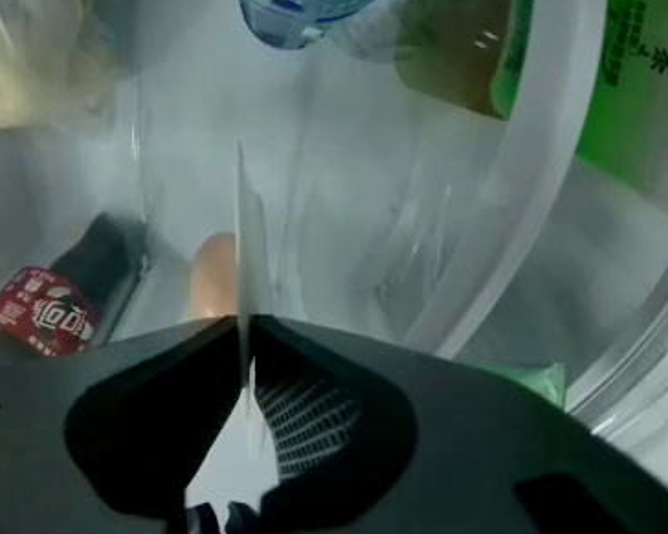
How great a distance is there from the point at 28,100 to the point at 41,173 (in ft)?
0.80

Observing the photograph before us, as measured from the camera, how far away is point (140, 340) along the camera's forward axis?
7.6cm

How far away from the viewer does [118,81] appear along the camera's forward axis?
0.19 m

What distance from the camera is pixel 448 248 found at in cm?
43.1

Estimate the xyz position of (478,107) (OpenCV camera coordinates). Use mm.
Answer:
(92, -88, 150)

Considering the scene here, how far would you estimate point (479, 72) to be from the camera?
0.423 ft

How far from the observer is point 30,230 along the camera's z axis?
0.25m

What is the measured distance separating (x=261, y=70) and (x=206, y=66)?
6.0 centimetres

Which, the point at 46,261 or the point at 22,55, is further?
the point at 46,261

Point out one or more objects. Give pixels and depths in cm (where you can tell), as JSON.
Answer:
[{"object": "plate", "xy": [243, 241]}, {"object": "green-labelled tea bottle", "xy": [650, 94]}, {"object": "egg", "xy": [211, 274], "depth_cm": 14.2}]

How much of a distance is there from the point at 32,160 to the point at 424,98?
51.0 cm

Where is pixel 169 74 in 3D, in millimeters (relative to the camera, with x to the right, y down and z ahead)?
(-164, -199, 208)

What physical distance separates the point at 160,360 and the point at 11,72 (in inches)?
7.37

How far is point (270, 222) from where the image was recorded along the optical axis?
1.177 feet

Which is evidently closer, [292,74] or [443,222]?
[292,74]

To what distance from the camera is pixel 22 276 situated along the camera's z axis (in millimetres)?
161

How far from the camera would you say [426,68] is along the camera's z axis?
0.17 meters

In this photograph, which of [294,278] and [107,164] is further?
[294,278]
